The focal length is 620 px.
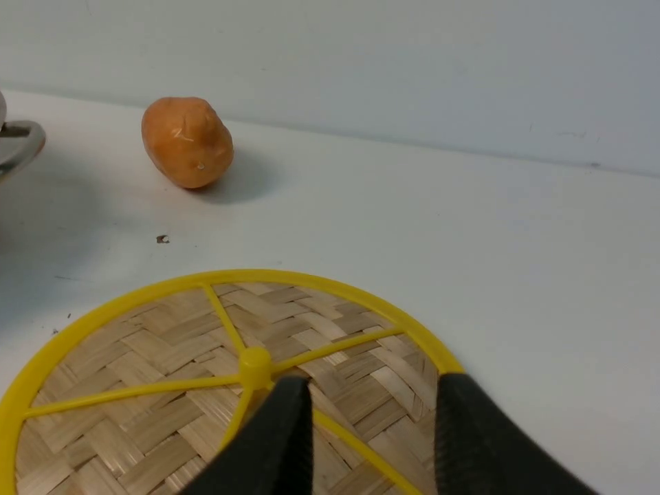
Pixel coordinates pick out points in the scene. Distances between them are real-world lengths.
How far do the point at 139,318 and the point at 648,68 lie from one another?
0.467 metres

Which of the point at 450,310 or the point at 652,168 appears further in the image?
the point at 652,168

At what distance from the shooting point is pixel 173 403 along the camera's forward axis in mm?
271

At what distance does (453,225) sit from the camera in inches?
18.86

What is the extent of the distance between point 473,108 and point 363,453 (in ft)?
1.323

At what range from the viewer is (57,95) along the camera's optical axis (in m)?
0.625

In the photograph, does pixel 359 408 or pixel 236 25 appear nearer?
pixel 359 408

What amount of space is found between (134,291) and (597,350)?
0.898 ft

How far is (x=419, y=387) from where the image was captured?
11.95 inches

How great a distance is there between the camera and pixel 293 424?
9.4cm

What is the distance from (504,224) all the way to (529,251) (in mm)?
39

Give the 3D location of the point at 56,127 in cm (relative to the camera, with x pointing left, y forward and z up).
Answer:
(24.1, 56.7, 10.6)

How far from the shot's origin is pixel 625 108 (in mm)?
558

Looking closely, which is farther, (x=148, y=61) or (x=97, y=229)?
(x=148, y=61)

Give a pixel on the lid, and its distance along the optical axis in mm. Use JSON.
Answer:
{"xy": [177, 331], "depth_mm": 317}

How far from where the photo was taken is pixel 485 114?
1.903 ft

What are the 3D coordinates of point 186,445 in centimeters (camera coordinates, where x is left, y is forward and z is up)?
(5.8, 25.3, -8.0)

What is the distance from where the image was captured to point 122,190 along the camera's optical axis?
484 millimetres
